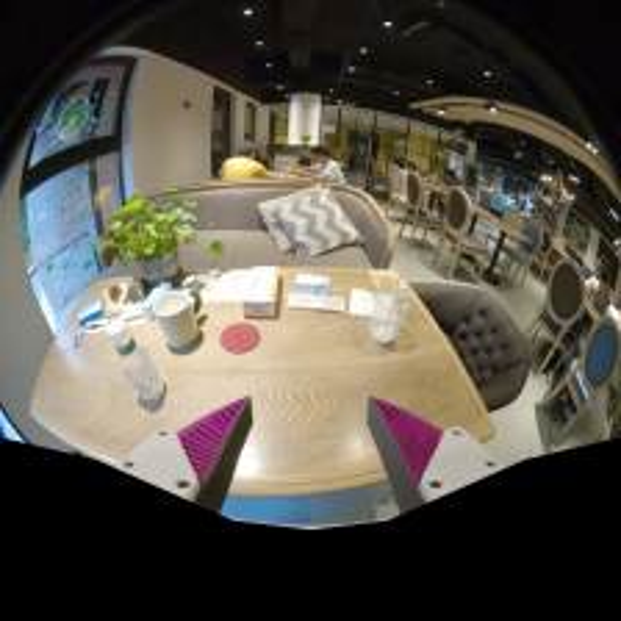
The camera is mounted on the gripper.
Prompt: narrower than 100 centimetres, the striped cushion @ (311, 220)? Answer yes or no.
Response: yes

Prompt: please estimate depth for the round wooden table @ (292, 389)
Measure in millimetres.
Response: 417

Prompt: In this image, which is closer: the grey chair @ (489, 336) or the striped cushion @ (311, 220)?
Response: grey chair

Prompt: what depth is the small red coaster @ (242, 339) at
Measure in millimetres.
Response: 504

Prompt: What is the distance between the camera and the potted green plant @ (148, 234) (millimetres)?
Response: 507

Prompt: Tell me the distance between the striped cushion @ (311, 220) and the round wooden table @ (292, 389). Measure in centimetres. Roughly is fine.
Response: 108

